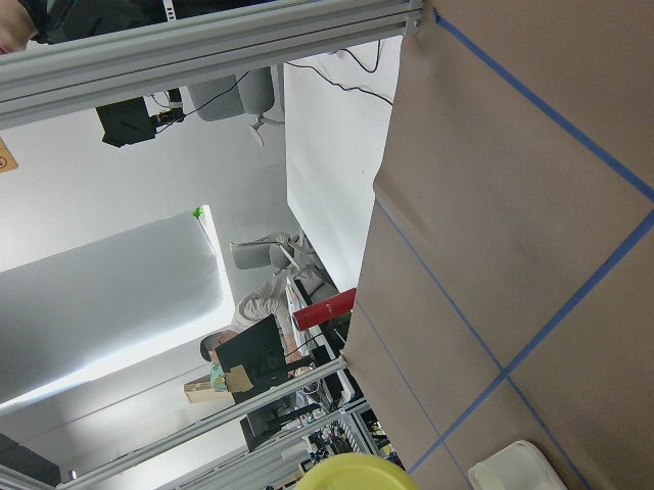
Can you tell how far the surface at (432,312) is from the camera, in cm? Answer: 88.7cm.
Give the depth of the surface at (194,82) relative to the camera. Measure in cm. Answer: 52.4cm.
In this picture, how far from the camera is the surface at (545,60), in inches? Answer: 18.6in.
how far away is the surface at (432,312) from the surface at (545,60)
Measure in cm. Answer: 52.0cm.
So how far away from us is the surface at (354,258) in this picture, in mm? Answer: 1469mm.
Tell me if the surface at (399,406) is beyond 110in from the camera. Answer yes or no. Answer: No.
